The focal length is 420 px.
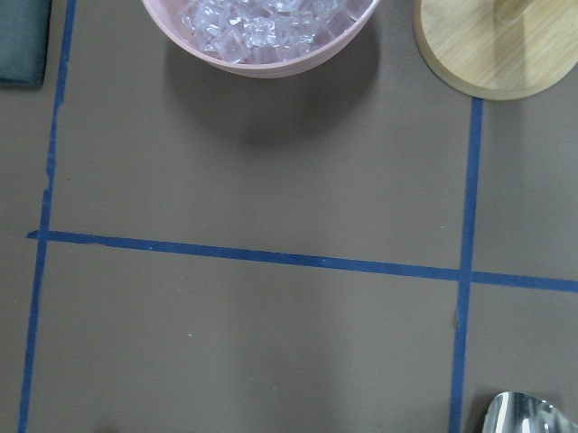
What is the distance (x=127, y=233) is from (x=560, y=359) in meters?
0.404

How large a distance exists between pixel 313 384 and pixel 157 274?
7.00 inches

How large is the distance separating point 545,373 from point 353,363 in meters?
0.162

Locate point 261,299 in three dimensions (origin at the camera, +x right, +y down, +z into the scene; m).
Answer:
(-0.027, 0.078, 0.386)

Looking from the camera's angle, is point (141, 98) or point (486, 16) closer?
point (486, 16)

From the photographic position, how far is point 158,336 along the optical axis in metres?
0.395

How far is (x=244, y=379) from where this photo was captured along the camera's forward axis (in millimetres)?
384

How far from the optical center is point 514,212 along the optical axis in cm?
36.5

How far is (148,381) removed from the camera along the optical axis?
1.293 ft

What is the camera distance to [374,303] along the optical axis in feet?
1.228

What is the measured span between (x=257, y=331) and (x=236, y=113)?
20.6 centimetres

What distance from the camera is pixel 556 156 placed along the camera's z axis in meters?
0.363

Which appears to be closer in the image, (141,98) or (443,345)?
(443,345)

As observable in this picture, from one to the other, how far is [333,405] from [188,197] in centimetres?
23.4

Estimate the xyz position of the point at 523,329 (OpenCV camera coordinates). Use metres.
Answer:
(0.201, 0.099, 0.359)

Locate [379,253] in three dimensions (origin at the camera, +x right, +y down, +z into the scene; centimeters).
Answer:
(8.1, 3.5, 37.6)

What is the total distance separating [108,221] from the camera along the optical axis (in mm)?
407

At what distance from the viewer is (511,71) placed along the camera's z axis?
1.187 feet

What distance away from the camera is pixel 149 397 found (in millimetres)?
393

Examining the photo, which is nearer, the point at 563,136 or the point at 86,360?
the point at 563,136

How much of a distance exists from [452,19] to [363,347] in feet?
0.994
